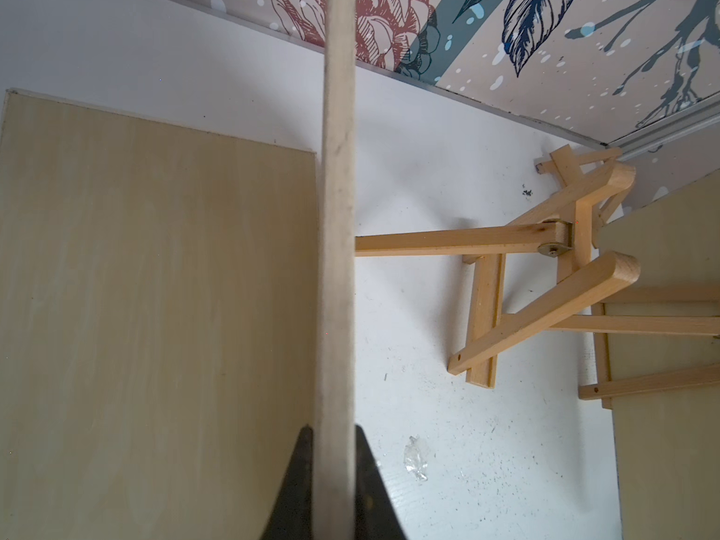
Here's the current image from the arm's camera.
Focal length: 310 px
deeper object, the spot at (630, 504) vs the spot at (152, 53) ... spot at (630, 504)
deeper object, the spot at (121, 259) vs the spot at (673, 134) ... spot at (673, 134)
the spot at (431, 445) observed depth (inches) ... 16.1
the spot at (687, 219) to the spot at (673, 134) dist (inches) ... 17.8
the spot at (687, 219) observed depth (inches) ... 18.1
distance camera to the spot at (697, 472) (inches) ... 16.1
